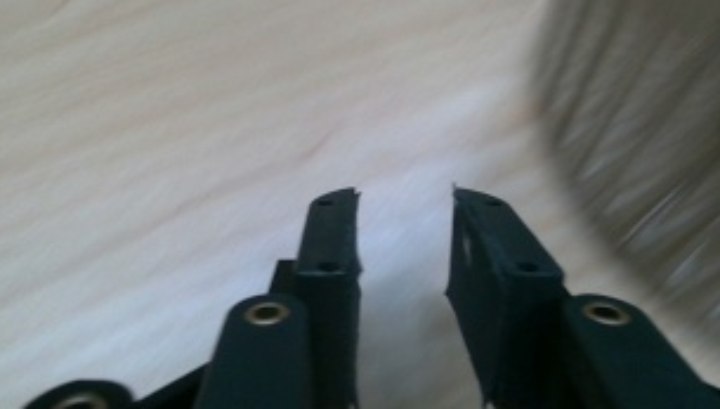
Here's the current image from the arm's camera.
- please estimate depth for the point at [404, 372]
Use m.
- Approximately 0.109 m.
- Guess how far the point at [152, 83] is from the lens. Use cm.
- That's 14.5 cm.
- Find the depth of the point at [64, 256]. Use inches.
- Roughly 4.7 in from the viewpoint.
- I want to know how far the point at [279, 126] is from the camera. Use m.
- Close to 0.138 m.
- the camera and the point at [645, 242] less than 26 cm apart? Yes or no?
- yes
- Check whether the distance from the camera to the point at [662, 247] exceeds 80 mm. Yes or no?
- yes
